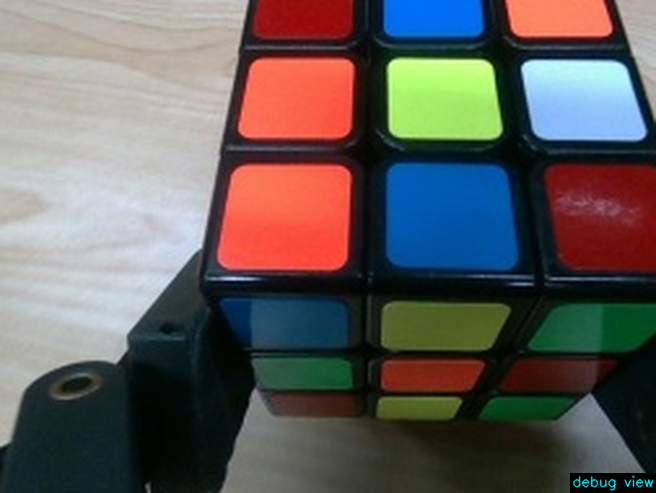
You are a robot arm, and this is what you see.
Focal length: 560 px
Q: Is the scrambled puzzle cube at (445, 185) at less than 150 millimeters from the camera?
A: yep
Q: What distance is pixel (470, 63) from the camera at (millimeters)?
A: 70 millimeters
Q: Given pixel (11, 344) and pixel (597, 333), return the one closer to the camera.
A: pixel (597, 333)
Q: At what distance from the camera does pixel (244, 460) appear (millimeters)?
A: 115 millimeters
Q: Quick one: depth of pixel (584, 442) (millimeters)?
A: 107 millimeters
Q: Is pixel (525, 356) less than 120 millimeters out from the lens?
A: yep
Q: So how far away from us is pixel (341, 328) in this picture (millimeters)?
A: 65 millimeters
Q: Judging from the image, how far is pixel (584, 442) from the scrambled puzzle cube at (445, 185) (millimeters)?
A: 74 millimeters
